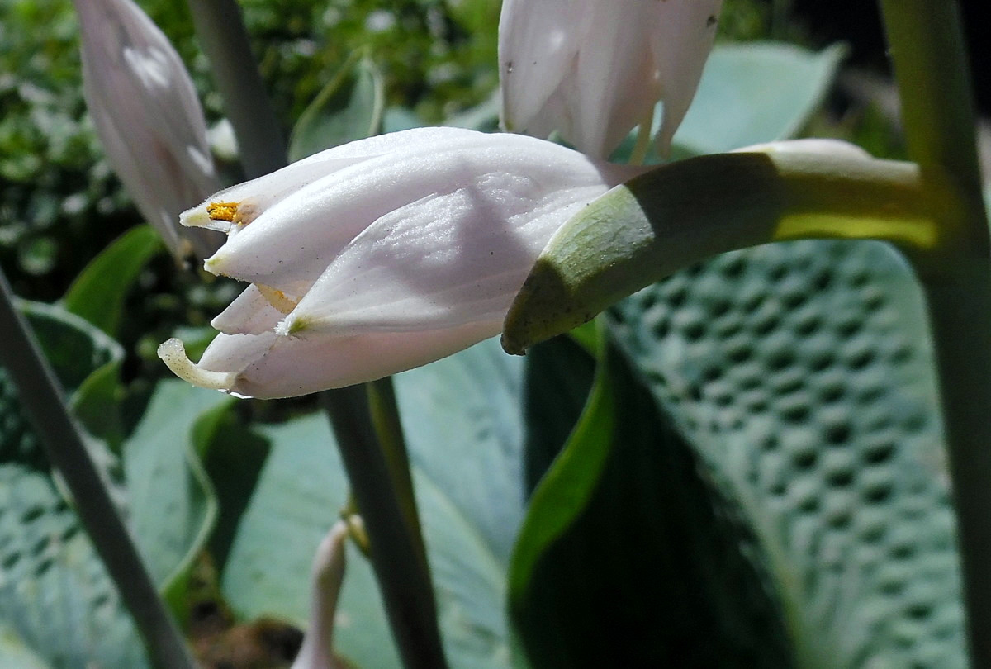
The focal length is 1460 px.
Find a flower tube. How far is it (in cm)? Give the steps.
Pixel: (381, 254)
Edges: (158, 353), (634, 168)
Size in the image = √((634 - 158)² + (353 - 168)²) = 511 px
Actual size ≈ 4.2 cm
Distance from the camera = focal length · actual size / size in the image = 1460 · 4.2 / 511 = 12.0 cm
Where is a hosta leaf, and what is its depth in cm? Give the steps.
Pixel: (755, 95)
Edges: (674, 139), (844, 51)
Size in the image = √((844 - 674)² + (139 - 51)²) = 191 px
Actual size ≈ 4.7 cm
Distance from the camera = focal length · actual size / size in the image = 1460 · 4.7 / 191 = 35.9 cm
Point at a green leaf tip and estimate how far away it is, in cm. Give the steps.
Pixel: (713, 224)
Edges: (516, 296), (915, 168)
Size in the image = √((915 - 516)² + (296 - 168)²) = 419 px
Actual size ≈ 3.6 cm
Distance from the camera = focal length · actual size / size in the image = 1460 · 3.6 / 419 = 12.5 cm
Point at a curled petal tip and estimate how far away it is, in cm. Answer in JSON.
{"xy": [192, 368], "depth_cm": 12.3}
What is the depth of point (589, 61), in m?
0.139
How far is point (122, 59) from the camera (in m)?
0.162
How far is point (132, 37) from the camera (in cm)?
16.2
